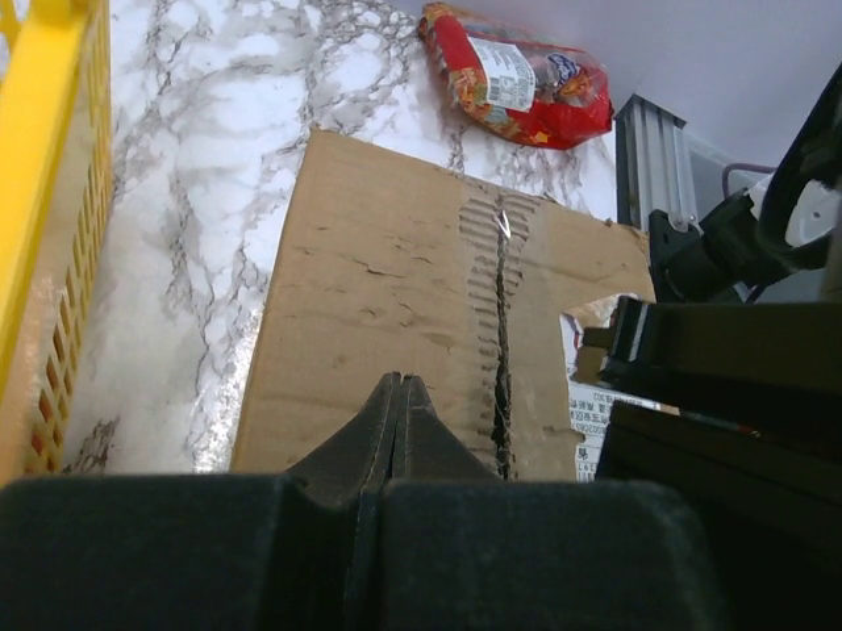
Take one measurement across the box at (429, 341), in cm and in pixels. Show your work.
Real span: about 12.4 cm
Edge pixels: (267, 297), (565, 379)
Span in pixels = sqrt((565 - 267)^2 + (379 - 297)^2) = 309 px
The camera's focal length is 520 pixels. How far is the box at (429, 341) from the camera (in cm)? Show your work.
Distance = focal length * real span / span in pixels = 520 * 12.4 / 309 = 20.9 cm
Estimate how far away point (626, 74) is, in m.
0.69
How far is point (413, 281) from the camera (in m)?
0.21
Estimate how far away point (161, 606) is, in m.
0.03
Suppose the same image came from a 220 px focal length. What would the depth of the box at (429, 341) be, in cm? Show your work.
Distance = focal length * real span / span in pixels = 220 * 12.4 / 309 = 8.8 cm
